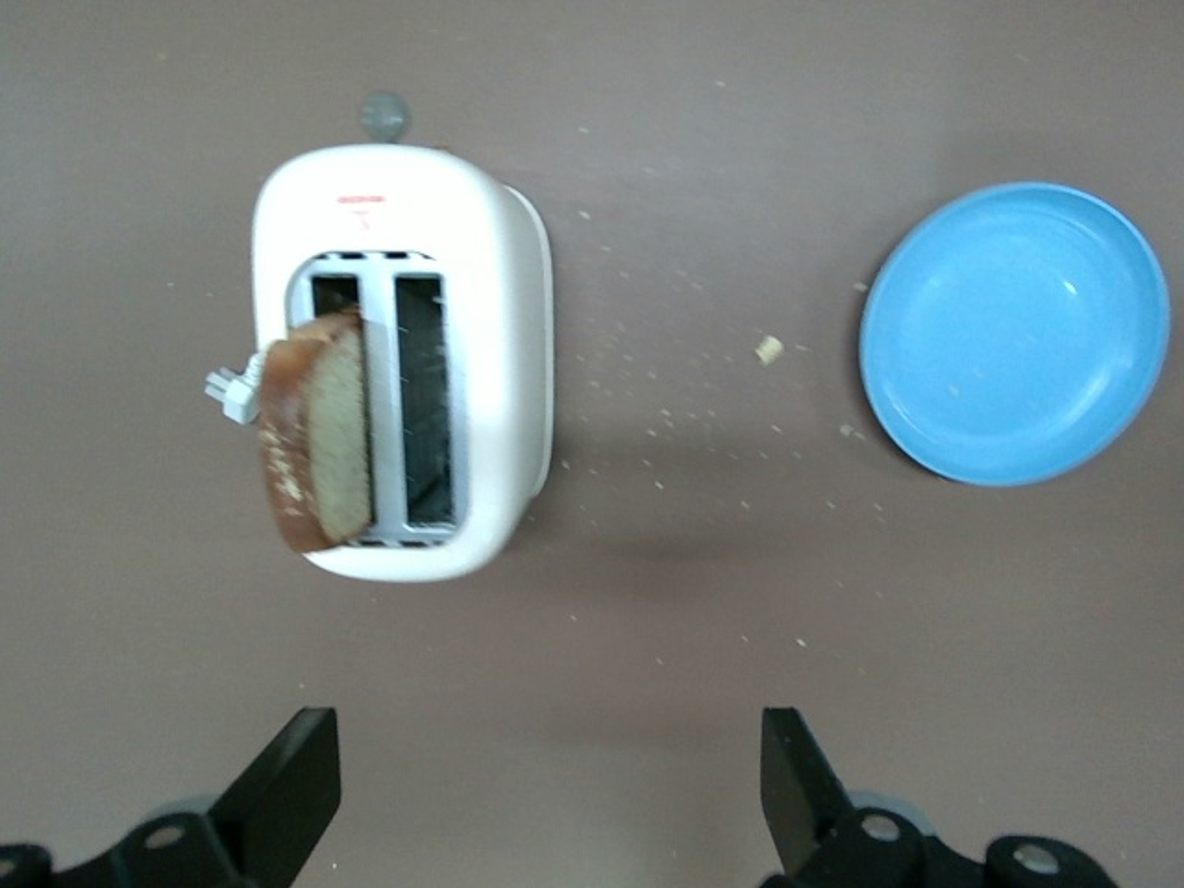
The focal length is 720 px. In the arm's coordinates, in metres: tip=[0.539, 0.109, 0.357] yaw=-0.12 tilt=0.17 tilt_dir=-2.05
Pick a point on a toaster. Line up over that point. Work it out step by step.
Toaster: at (504, 370)
Going straight down, the gripper lands at: (613, 415)
Gap right in the image: about -0.048 m
Gap up in the image: about 0.054 m
Image right, in the arm's axes = (cos(yaw), sin(yaw)) = (cos(-0.12), sin(-0.12)) = (0.993, -0.120)
Image up, in the arm's axes = (-sin(yaw), cos(yaw)) = (0.120, 0.993)
Move = gap right * image right + gap up * image up = -0.048 * (0.993, -0.120) + 0.054 * (0.120, 0.993) = (-0.041, 0.059) m
Target = tip + move = (0.539, 0.109) + (-0.041, 0.059) = (0.498, 0.168) m
Distance to move = sqrt((-0.041)^2 + 0.059^2) = 0.072 m
Lined up to begin with (within 0.02 m)? 0.072 >= 0.02, so no
